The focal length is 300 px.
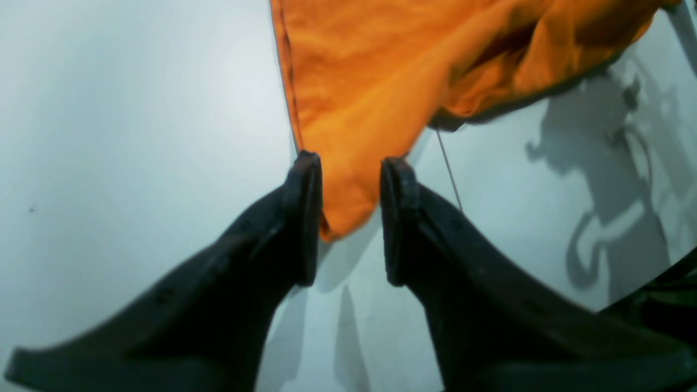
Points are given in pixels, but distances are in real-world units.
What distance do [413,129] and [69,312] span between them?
22.5 cm

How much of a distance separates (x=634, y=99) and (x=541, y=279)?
22.6 centimetres

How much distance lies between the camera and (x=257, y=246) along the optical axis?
0.075 meters

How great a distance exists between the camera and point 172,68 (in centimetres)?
18.7

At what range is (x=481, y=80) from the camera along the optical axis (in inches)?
9.59

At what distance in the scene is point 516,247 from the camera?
229mm

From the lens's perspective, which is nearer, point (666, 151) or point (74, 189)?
point (74, 189)

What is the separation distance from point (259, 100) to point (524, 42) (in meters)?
0.231

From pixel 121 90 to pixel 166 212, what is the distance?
8.0cm

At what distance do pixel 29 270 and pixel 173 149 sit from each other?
9.4cm

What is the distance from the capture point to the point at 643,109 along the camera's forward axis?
0.976 feet

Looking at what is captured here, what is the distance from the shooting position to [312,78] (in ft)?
0.682

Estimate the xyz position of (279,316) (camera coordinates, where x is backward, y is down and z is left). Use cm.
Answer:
(-17.8, 7.1, 4.5)

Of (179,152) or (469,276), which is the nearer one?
(469,276)

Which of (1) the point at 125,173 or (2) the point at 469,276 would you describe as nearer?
(2) the point at 469,276

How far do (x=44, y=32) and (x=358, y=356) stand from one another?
0.273 meters

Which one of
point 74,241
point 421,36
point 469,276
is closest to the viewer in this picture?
point 469,276

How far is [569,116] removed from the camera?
268 mm

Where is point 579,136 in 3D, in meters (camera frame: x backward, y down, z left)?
(-0.267, -0.057, -0.205)

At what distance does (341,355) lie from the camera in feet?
0.601

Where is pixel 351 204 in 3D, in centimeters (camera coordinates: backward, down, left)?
(-19.0, 0.4, 0.2)

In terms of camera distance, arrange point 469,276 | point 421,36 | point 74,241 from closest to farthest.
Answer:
point 469,276 < point 74,241 < point 421,36

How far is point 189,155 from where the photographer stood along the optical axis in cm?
18.1
